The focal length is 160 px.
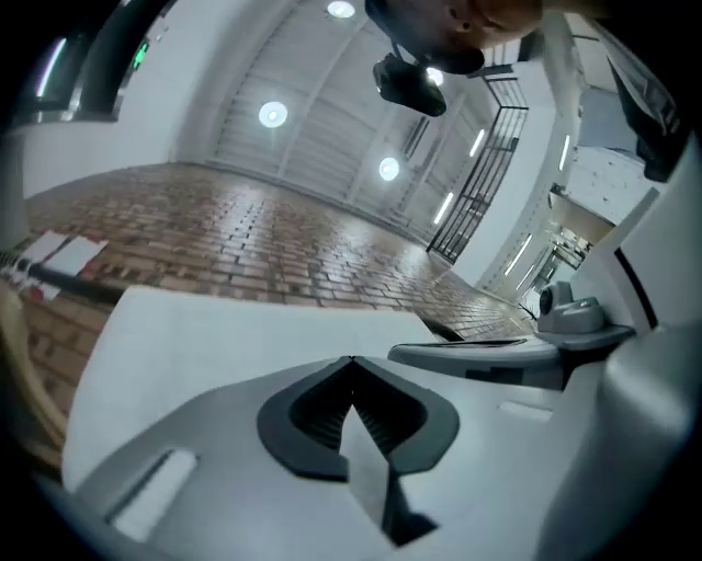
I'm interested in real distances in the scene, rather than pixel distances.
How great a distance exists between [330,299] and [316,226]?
0.973 m

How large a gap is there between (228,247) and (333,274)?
47.0 cm

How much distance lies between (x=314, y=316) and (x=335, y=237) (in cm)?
121.5

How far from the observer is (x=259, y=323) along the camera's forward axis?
5.78 inches

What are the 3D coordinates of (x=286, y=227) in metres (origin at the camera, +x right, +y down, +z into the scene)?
(-0.443, -0.351, 1.041)

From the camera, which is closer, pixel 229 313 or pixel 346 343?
pixel 229 313

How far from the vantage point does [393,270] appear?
1275mm

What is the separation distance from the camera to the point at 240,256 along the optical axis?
558mm

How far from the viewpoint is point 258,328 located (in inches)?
5.60

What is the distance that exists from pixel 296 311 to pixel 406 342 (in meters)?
0.153

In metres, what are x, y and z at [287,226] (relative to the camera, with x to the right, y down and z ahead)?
(-0.445, -0.366, 1.064)

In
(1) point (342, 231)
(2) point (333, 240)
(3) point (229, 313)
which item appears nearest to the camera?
(3) point (229, 313)

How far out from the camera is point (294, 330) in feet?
0.526

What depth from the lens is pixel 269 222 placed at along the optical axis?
97.4 cm

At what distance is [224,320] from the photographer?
0.130 meters

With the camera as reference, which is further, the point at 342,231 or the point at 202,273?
the point at 342,231

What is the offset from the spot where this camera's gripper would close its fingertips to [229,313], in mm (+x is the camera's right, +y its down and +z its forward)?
(-128, -20, 29)

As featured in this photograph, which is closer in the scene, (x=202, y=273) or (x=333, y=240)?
(x=202, y=273)

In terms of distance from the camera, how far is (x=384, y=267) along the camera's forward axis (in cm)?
121.6

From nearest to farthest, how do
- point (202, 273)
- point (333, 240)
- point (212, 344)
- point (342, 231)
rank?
1. point (212, 344)
2. point (202, 273)
3. point (333, 240)
4. point (342, 231)

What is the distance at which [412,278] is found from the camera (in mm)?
1324

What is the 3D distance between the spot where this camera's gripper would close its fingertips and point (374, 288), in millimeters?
741

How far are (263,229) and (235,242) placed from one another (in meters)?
0.273

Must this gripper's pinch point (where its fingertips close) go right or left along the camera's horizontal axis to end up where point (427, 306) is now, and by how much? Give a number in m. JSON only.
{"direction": "right", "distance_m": 0.455}

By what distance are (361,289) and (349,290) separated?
83 millimetres

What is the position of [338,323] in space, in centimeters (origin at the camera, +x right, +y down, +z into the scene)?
(-1.8, 5.4, 19.6)
